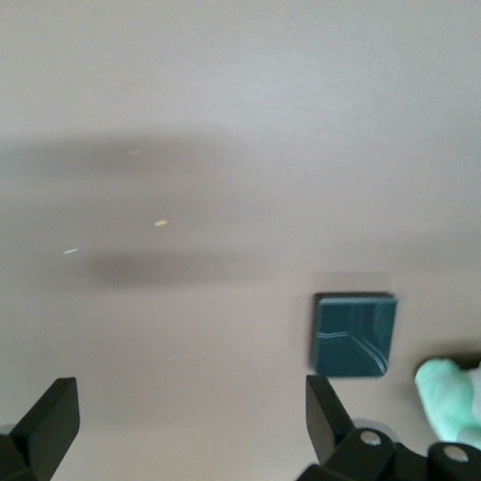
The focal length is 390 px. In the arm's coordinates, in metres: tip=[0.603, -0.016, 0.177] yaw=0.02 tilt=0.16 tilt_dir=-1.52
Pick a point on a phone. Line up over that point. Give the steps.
Phone: at (354, 336)
Where the gripper would land: (202, 253)
Error right in the image: about 0.139 m
Error up in the image: about -0.081 m
Image right, in the arm's axes = (cos(yaw), sin(yaw)) = (cos(0.02), sin(0.02)) = (1.000, 0.020)
Image up, in the arm's axes = (-sin(yaw), cos(yaw)) = (-0.020, 1.000)
Move = error right * image right + error up * image up = 0.139 * (1.000, 0.020) + (-0.081) * (-0.020, 1.000) = (0.141, -0.078) m
New position = tip + move = (0.603, -0.016) + (0.141, -0.078) = (0.744, -0.094) m
Length of the move = sqrt(0.141^2 + (-0.078)^2) = 0.161 m
Lined up before the move (within 0.02 m)? 0.161 >= 0.02, so no
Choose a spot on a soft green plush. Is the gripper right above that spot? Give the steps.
Soft green plush: at (480, 396)
Where the gripper would land: (202, 253)
Error right in the image: about 0.229 m
Error up in the image: about -0.110 m
Image right, in the arm's axes = (cos(yaw), sin(yaw)) = (cos(0.02), sin(0.02)) = (1.000, 0.020)
Image up, in the arm's axes = (-sin(yaw), cos(yaw)) = (-0.020, 1.000)
Move = error right * image right + error up * image up = 0.229 * (1.000, 0.020) + (-0.110) * (-0.020, 1.000) = (0.231, -0.105) m
New position = tip + move = (0.603, -0.016) + (0.231, -0.105) = (0.834, -0.121) m
Length of the move = sqrt(0.231^2 + (-0.105)^2) = 0.254 m
Lined up (within 0.02 m)? 0.254 >= 0.02, so no
